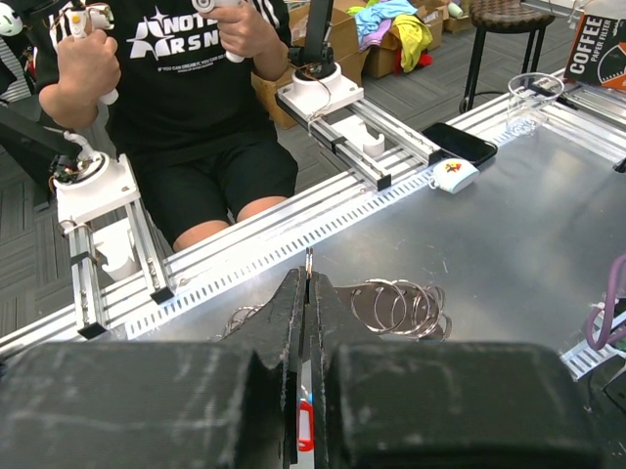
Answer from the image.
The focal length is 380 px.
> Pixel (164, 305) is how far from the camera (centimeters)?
60.0
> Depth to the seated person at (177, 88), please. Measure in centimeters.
80.2
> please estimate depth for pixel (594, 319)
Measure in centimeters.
47.6
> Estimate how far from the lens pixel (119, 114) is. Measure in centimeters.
85.1
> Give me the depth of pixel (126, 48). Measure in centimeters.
73.4
